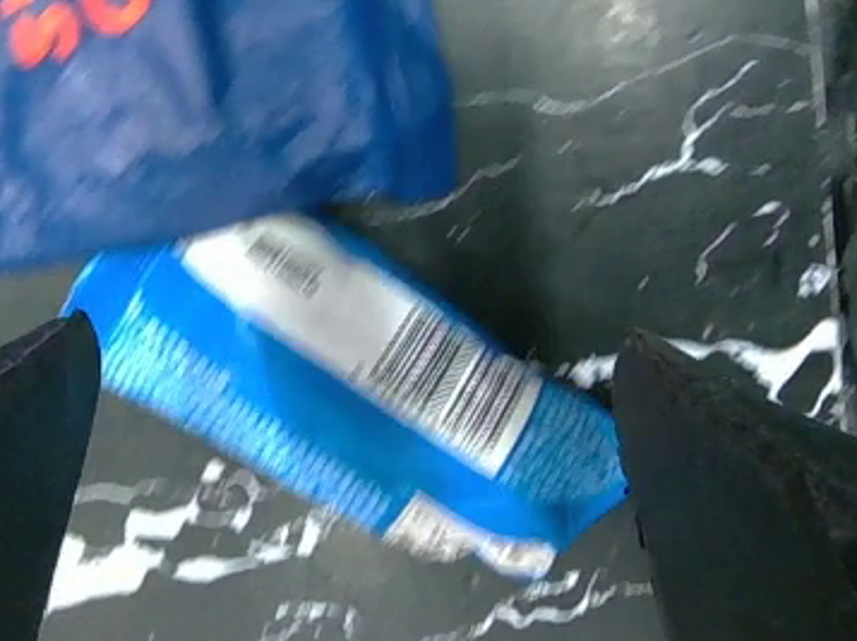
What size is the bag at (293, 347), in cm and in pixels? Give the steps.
True size ~ 11.2 cm
Opposite edges: (120, 252), (599, 516)
Apparent size = sqrt((599 - 120)**2 + (516 - 252)**2) = 547 px
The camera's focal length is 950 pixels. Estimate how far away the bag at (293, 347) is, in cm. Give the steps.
Depth = focal length * true size / apparent size = 950 * 11.2 / 547 = 19.5 cm
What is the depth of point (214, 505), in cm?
22.3
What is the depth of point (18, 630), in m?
0.118
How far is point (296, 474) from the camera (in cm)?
19.7
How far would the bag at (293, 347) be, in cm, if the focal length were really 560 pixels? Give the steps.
Depth = focal length * true size / apparent size = 560 * 11.2 / 547 = 11.5 cm
